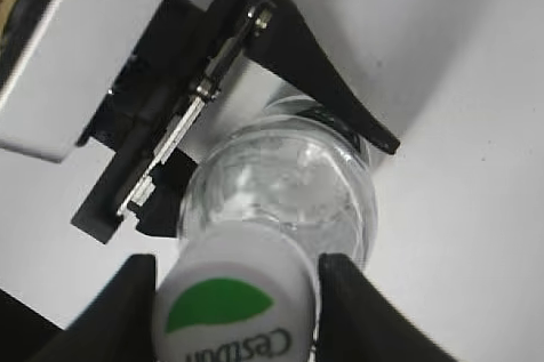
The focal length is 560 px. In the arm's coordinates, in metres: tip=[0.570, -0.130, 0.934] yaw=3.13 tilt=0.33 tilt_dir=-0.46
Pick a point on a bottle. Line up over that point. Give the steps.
Bottle: at (281, 196)
Where the gripper would land: (239, 299)
Error right in the picture ≈ 0.004 m
Error up in the picture ≈ 0.016 m
Picture right, in the arm's axes = (cos(yaw), sin(yaw)) = (cos(3.13), sin(3.13)) = (-1.000, 0.012)
Picture up, in the arm's axes = (-sin(yaw), cos(yaw)) = (-0.012, -1.000)
Move = error right × picture right + error up × picture up = 0.004 × (-1.000, 0.012) + 0.016 × (-0.012, -1.000) = (-0.004, -0.016) m
Goal = tip + move = (0.570, -0.130) + (-0.004, -0.016) = (0.566, -0.146) m
Length of the move = √((-0.004)² + (-0.016)²) = 0.016 m
Lined up before the move (within 0.02 m)? 0.016 < 0.02, so yes
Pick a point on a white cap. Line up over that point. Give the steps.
White cap: at (236, 303)
Where the gripper would land: (239, 299)
Error right in the picture ≈ 0.005 m
Error up in the picture ≈ 0.011 m
Picture right, in the arm's axes = (cos(yaw), sin(yaw)) = (cos(3.13), sin(3.13)) = (-1.000, 0.012)
Picture up, in the arm's axes = (-sin(yaw), cos(yaw)) = (-0.012, -1.000)
Move = error right × picture right + error up × picture up = 0.005 × (-1.000, 0.012) + 0.011 × (-0.012, -1.000) = (-0.005, -0.011) m
Goal = tip + move = (0.570, -0.130) + (-0.005, -0.011) = (0.565, -0.141) m
Length of the move = √((-0.005)² + (-0.011)²) = 0.012 m
Lined up before the move (within 0.02 m)? 0.012 < 0.02, so yes
